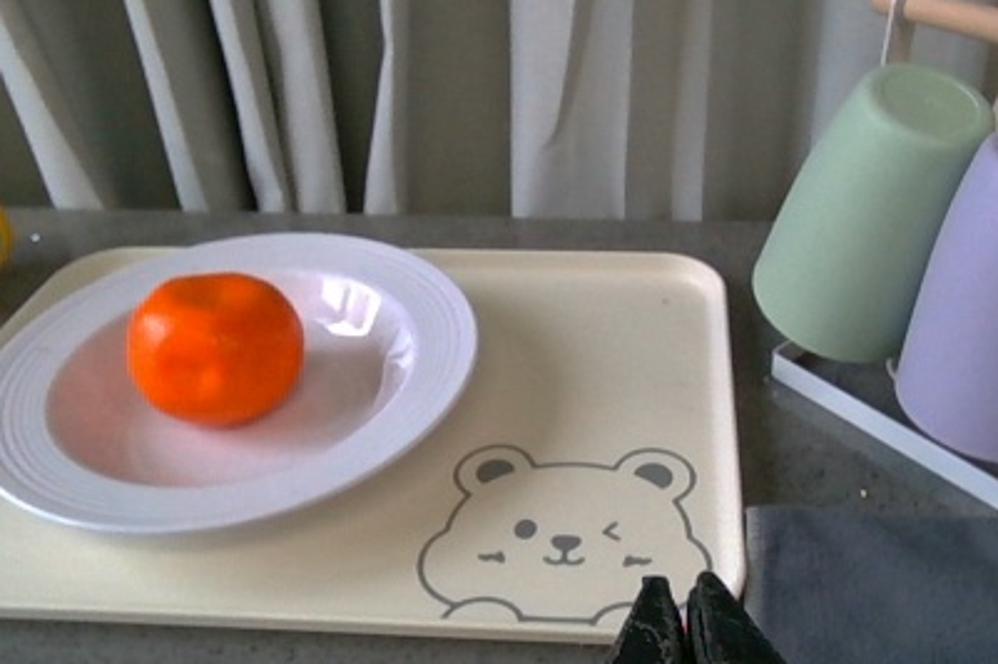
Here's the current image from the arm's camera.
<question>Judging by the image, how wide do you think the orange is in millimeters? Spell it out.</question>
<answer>Seventy-three millimetres.</answer>
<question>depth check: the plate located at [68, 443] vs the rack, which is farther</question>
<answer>The rack.</answer>
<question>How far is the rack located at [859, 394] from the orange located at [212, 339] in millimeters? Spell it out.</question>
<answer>Two hundred ninety-nine millimetres.</answer>
